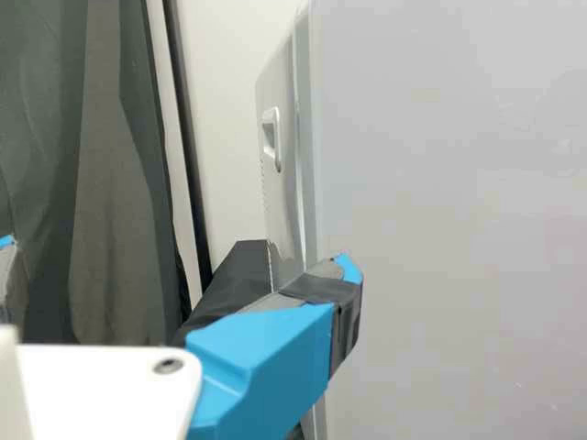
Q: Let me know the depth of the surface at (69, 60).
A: The surface at (69, 60) lies at roughly 0.901m from the camera.
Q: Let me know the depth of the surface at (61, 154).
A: The surface at (61, 154) lies at roughly 0.898m from the camera.
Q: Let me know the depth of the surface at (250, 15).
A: The surface at (250, 15) lies at roughly 1.079m from the camera.
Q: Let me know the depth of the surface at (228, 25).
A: The surface at (228, 25) lies at roughly 1.110m from the camera.
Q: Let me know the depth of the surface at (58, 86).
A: The surface at (58, 86) lies at roughly 0.887m from the camera.
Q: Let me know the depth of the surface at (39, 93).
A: The surface at (39, 93) lies at roughly 0.876m from the camera.
